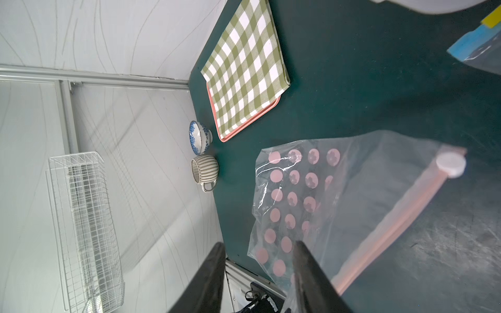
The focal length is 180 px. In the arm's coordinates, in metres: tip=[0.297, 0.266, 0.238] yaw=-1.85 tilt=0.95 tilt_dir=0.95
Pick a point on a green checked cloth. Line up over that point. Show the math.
Green checked cloth: pixel (244, 72)
Where the gripper would land: (396, 174)
Error right in the picture ~ -0.323 m
Error up in the picture ~ 0.169 m
Picture right, in the arm's axes = (cos(yaw), sin(yaw)) = (cos(-1.85), sin(-1.85)) = (-0.276, -0.961)
Picture up, in the arm's axes = (-sin(yaw), cos(yaw)) = (0.961, -0.276)
Move = error right * picture right + error up * picture up = -0.323 * (-0.276, -0.961) + 0.169 * (0.961, -0.276) = (0.252, 0.264) m
Target = tip + move = (0.297, 0.266) + (0.252, 0.264) = (0.549, 0.530) m
Distance to move = sqrt(0.252**2 + 0.264**2) = 0.365 m
Lined up before moving (within 0.02 m)? 0.365 >= 0.02, so no
